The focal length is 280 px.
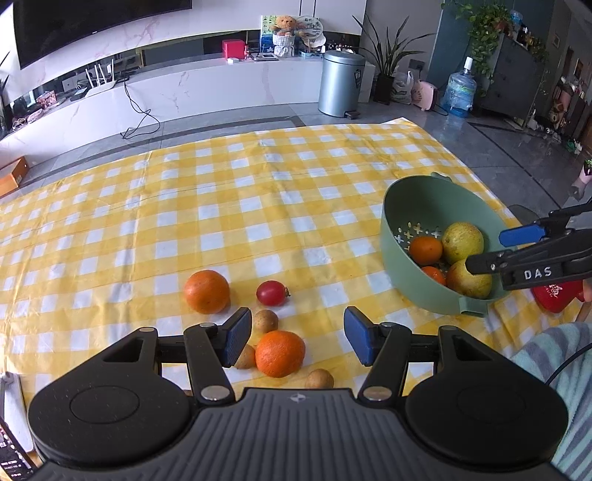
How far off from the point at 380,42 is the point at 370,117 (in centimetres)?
69.1

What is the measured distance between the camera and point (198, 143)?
50.4 cm

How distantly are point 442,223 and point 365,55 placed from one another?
193.4 centimetres

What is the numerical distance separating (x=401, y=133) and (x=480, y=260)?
0.49 metres

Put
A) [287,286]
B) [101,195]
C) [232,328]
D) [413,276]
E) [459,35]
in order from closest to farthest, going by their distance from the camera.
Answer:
[232,328] < [413,276] < [287,286] < [101,195] < [459,35]

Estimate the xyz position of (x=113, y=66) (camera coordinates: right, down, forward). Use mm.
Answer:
(-1148, -1131, 1153)

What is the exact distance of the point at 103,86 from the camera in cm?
114.2

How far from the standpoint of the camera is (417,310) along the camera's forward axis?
30.3 cm

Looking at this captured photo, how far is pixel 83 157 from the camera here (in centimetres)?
118.5

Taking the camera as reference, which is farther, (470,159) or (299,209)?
(470,159)

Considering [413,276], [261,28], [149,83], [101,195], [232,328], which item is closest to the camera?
[232,328]

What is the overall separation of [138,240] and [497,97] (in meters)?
3.15

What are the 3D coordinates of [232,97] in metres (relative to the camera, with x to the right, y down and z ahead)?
(-0.397, -0.910, 1.479)

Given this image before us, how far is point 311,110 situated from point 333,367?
1654 millimetres

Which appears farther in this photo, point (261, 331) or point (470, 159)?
point (470, 159)

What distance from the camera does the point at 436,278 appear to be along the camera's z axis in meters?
0.29

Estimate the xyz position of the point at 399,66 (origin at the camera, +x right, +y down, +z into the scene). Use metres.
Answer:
(0.838, -1.485, 1.798)

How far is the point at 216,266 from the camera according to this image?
325 mm

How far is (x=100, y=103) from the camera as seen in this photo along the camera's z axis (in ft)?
3.75

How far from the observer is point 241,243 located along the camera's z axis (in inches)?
13.80

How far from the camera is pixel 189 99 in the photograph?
138.5cm

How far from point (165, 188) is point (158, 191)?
13mm

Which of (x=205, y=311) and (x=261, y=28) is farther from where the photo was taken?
(x=261, y=28)
